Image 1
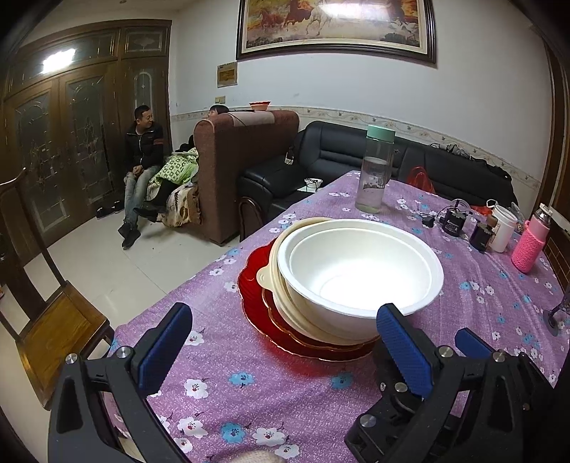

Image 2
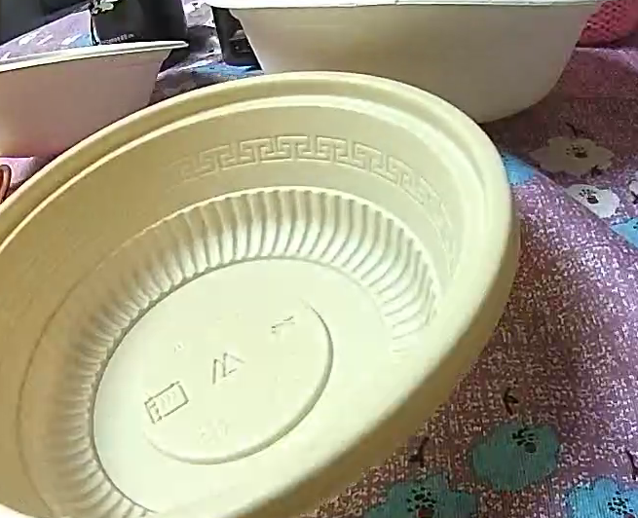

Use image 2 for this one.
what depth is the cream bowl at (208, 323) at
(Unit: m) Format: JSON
{"result_m": 0.169}
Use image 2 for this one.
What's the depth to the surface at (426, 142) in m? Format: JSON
{"result_m": 0.149}
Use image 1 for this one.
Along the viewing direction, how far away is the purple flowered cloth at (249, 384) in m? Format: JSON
{"result_m": 0.179}
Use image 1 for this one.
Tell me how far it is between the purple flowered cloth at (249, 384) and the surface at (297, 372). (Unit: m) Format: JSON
{"result_m": 0.050}
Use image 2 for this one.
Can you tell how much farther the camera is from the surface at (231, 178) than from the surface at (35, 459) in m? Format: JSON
{"result_m": 0.052}
